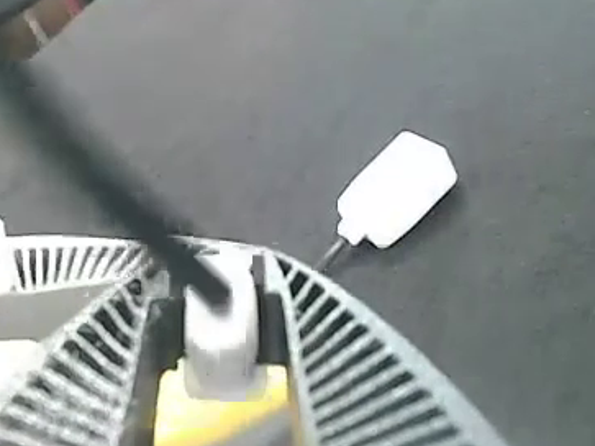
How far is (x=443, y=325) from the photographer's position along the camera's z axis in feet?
0.927

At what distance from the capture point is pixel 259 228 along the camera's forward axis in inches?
14.22

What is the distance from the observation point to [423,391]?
0.310 ft

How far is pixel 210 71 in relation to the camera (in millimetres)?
486

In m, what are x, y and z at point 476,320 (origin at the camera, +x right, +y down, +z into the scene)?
(0.065, 0.035, 0.278)

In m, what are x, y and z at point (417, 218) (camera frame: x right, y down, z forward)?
(0.051, -0.002, 0.321)

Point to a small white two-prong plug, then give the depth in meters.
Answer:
(222, 327), 0.116 meters

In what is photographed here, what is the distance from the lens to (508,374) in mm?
259

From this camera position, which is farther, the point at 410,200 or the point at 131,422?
the point at 410,200

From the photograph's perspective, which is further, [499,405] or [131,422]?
[499,405]

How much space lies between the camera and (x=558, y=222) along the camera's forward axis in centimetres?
29.1

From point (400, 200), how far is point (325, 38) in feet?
0.557

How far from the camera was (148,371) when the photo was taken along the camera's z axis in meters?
0.102

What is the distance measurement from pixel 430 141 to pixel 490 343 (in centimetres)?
11.3

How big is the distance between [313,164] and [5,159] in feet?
0.868

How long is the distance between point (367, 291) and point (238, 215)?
0.309ft

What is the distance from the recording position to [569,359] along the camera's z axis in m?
0.254

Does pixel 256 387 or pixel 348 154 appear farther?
pixel 348 154

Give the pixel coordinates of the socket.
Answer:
(399, 187)
